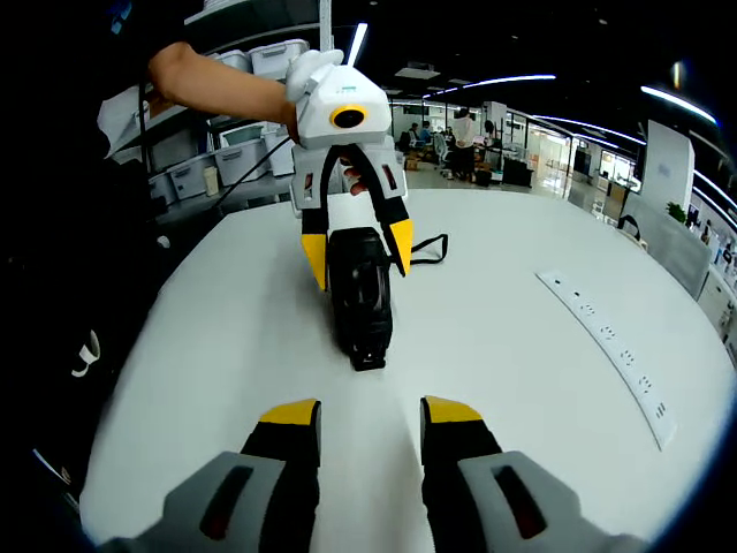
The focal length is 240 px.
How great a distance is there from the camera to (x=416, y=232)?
388mm

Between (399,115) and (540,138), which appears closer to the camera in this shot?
(540,138)

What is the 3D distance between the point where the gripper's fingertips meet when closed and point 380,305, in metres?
0.064

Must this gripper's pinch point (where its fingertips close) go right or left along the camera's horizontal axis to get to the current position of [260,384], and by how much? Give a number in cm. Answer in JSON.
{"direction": "left", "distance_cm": 9.3}

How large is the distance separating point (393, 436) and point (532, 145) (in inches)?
248.26

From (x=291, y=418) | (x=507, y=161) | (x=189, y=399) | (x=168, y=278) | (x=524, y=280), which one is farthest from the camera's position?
(x=507, y=161)

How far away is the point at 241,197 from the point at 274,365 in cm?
111.3

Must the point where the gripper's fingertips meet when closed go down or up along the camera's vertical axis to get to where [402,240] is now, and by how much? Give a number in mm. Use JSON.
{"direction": "up", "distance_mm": 99}

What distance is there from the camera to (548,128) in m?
3.947

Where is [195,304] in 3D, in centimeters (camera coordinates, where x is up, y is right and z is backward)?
(-2.7, -22.5, -24.9)

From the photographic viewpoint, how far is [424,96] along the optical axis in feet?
15.674

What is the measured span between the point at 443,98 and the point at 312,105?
673.0 cm

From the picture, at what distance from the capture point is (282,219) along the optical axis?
472 millimetres

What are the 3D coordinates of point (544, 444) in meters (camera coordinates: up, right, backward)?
(-0.112, 0.120, -0.110)

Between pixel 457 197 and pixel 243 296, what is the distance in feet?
1.749

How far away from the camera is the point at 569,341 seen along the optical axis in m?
0.181

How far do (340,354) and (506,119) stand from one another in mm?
6509

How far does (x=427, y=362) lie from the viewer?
183mm

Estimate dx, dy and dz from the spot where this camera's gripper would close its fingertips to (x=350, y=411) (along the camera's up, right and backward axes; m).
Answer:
(-0.027, -0.019, -0.026)

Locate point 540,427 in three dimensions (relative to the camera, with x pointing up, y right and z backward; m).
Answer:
(-0.104, 0.121, -0.121)

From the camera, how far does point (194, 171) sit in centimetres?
100.9

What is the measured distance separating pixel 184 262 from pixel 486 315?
1.581 feet

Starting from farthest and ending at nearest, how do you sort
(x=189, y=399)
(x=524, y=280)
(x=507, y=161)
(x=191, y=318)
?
(x=507, y=161), (x=524, y=280), (x=191, y=318), (x=189, y=399)

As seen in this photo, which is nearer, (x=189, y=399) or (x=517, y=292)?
(x=189, y=399)

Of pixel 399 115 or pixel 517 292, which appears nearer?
pixel 517 292

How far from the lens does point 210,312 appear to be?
23.7 centimetres

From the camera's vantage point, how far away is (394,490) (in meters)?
0.104
